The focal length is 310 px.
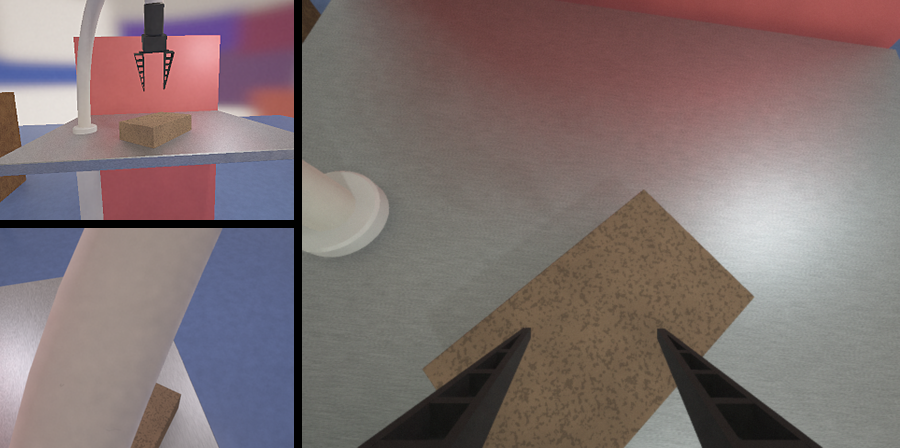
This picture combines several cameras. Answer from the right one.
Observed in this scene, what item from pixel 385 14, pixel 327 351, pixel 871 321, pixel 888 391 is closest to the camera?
pixel 327 351

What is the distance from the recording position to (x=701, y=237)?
13.72 inches

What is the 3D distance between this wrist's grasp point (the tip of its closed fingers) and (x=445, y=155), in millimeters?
305

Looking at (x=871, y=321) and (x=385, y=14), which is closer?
(x=871, y=321)

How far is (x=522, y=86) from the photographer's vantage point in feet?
1.339

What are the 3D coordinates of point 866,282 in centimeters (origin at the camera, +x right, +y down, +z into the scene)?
(30.1, 6.6, 34.5)

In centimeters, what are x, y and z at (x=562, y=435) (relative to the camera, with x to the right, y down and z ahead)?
(-2.7, 15.0, 21.7)

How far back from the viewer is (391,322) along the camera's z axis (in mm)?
289

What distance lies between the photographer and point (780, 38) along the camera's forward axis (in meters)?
0.490

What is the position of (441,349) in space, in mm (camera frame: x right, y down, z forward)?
(-148, 117, 284)

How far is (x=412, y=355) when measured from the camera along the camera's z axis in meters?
0.280

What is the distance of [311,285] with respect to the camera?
0.966 ft

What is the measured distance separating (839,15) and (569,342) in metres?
0.639

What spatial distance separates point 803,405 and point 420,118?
52.2 centimetres

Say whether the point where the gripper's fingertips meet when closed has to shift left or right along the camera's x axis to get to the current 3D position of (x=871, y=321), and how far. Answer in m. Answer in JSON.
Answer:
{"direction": "right", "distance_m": 0.294}

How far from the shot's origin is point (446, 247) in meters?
0.319

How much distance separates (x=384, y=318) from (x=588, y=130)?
0.988ft

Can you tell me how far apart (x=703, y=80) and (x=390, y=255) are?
456 mm

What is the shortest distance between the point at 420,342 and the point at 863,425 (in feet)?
1.396

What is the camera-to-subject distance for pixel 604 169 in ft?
1.218

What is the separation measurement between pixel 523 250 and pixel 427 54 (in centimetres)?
31.7

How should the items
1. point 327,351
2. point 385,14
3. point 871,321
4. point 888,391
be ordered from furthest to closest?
point 385,14 → point 871,321 → point 888,391 → point 327,351

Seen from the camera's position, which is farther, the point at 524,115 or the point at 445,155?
the point at 524,115

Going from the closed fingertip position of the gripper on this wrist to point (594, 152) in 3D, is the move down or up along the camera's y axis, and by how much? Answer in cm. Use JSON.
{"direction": "up", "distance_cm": 14.4}

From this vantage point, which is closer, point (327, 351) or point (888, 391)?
point (327, 351)

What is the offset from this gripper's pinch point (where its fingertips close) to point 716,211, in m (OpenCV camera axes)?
(0.141, -0.070, 0.209)

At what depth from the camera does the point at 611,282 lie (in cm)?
26.1
